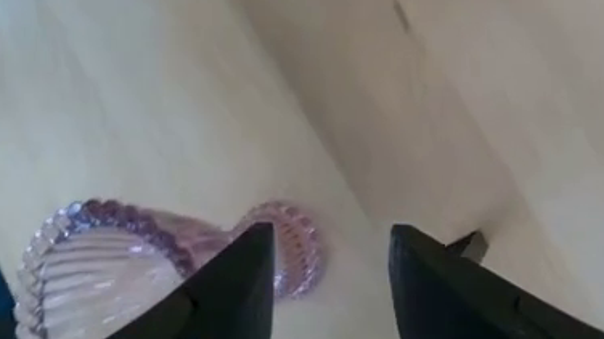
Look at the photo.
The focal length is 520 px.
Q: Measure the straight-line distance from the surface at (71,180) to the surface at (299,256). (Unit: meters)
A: approximately 0.125 m
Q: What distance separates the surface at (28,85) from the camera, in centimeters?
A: approximately 25.5 cm
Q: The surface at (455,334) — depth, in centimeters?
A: approximately 7.6 cm
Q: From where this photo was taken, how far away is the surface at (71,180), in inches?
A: approximately 9.8 in
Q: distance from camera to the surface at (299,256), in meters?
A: approximately 0.197 m
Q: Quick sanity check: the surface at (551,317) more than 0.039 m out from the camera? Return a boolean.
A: true
